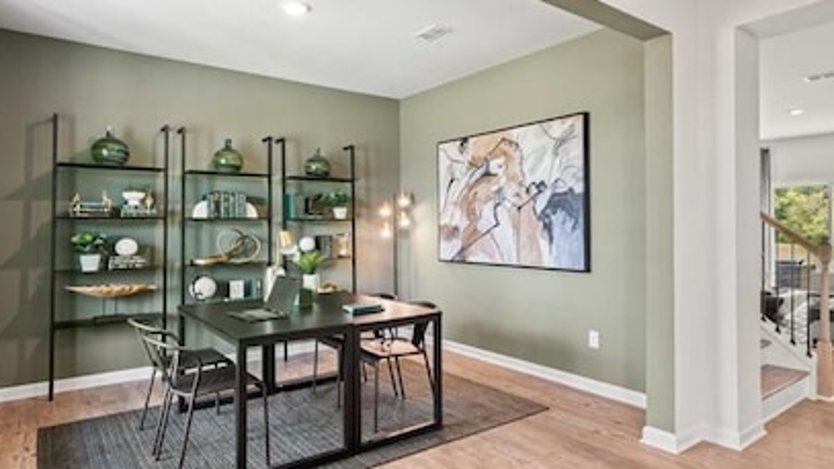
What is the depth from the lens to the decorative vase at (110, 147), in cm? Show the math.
Edges: (89, 149), (130, 149)
Real span parallel to the image plane ≈ 30.5 cm
Apparent span = 130 − 89 = 41 px
Focal length ≈ 560 px
Depth = focal length × real span / apparent span = 560 × 30.5 / 41 = 416.6 cm
